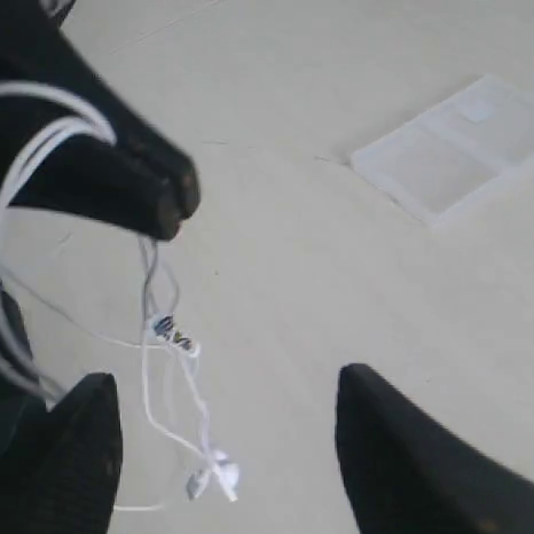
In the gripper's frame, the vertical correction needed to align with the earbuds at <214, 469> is 22 cm down.
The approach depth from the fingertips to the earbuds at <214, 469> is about 23 cm.
